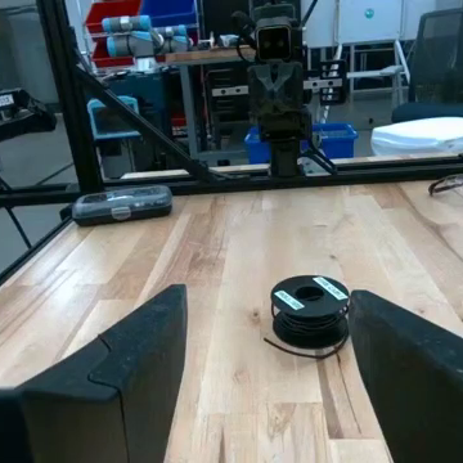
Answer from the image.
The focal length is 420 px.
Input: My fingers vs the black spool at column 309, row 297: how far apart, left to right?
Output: I'd say 0.057 m to the right.
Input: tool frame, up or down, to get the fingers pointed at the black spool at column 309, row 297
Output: Move the gripper down.
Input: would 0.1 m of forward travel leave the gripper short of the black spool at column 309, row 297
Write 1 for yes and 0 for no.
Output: 1
